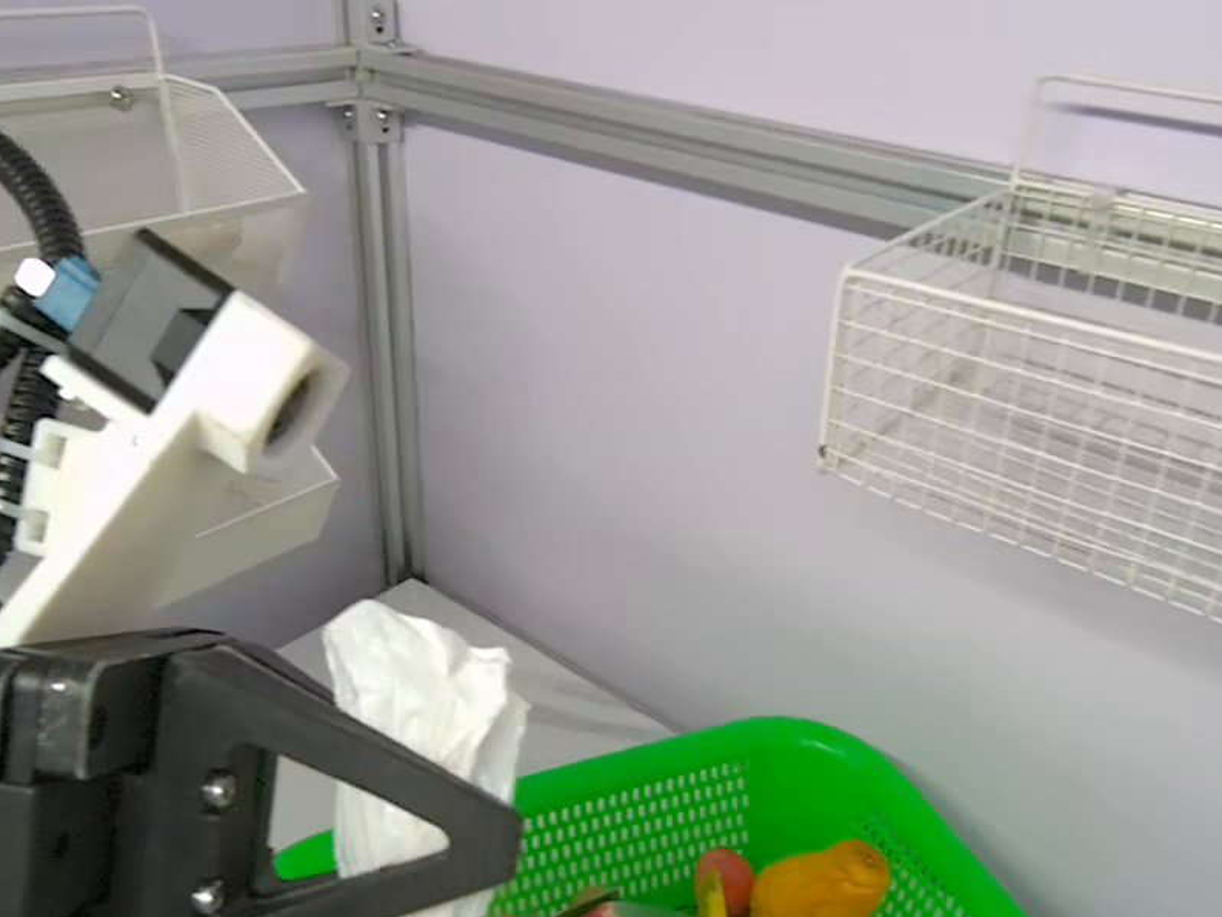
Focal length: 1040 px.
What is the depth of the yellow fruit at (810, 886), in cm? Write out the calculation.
Actual size ≈ 6.1 cm
Edge pixels: (767, 868), (873, 912)
Size in the image = √((873 - 767)² + (912 - 868)²) = 115 px
Depth = focal length × actual size / size in the image = 1040 × 6.1 / 115 = 55.2 cm
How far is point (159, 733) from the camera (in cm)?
20.8
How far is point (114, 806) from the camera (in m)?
0.210
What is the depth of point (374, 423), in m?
0.879
